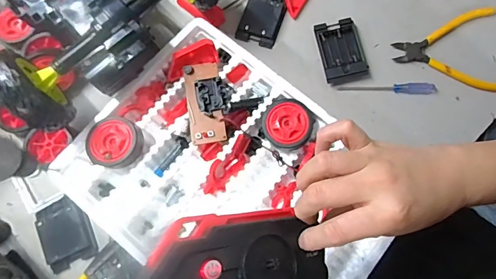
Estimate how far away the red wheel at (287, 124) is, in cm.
44.8
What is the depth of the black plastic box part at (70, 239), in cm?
45.0
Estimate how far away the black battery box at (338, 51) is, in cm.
50.4
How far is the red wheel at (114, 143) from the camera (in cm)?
43.9
